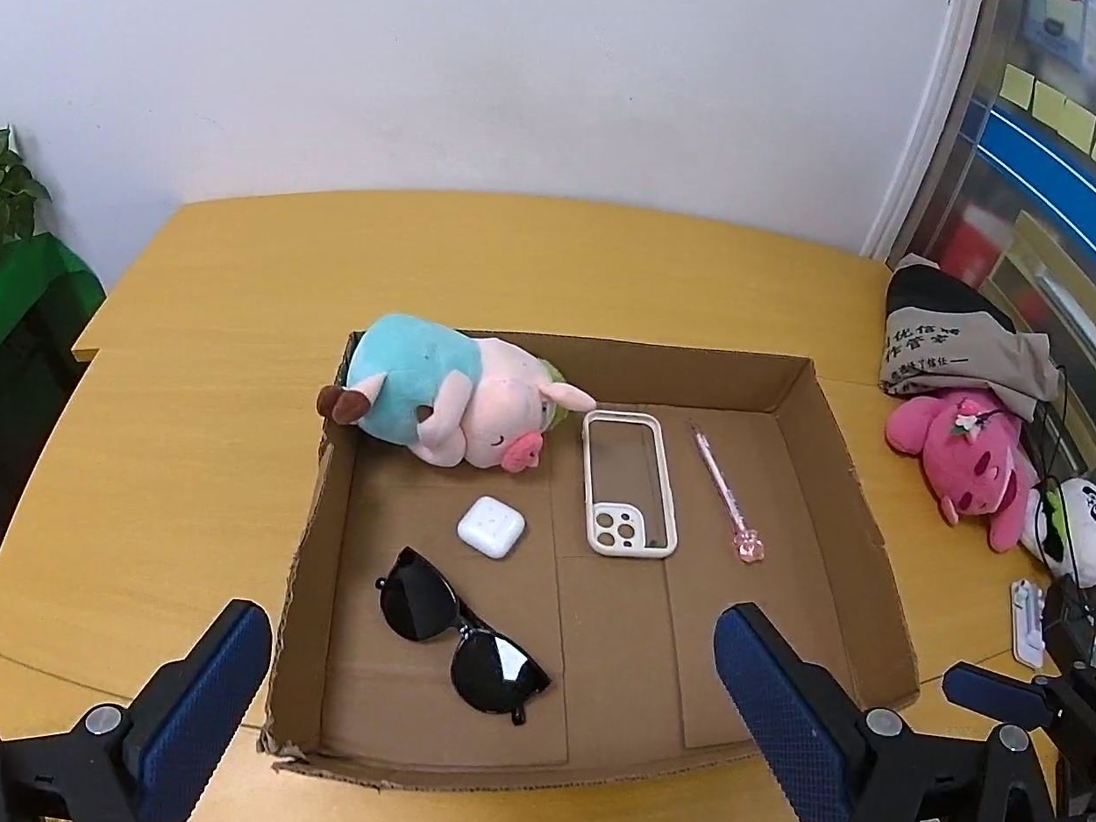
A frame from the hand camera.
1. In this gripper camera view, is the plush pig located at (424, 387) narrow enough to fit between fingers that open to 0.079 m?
no
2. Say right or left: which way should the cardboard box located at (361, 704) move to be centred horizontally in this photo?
right
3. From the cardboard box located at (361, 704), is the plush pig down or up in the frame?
up
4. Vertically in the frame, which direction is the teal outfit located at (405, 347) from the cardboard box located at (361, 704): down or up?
up
